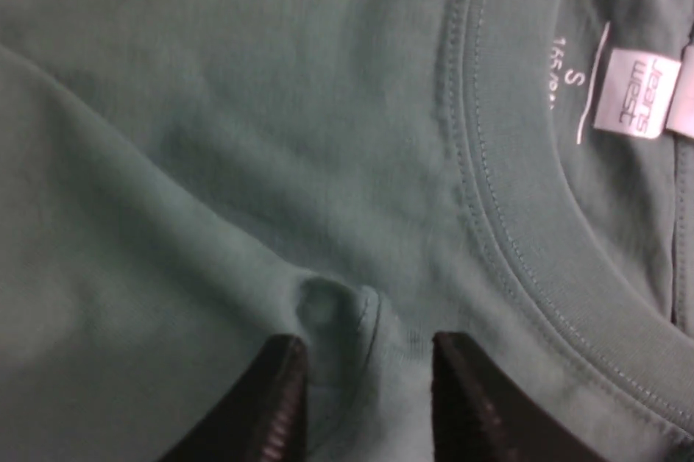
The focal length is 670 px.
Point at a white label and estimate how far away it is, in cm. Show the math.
Position in the image: (641, 74)
Edge pixels: (627, 134), (647, 52)
Apparent size = √((647 − 627)² + (134 − 52)²) = 84 px
True size ≈ 2.1 cm
Depth = focal length × true size ÷ apparent size = 670 × 2.1 ÷ 84 = 16.8 cm
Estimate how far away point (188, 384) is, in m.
0.150
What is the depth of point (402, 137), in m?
0.160
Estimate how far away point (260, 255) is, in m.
0.144
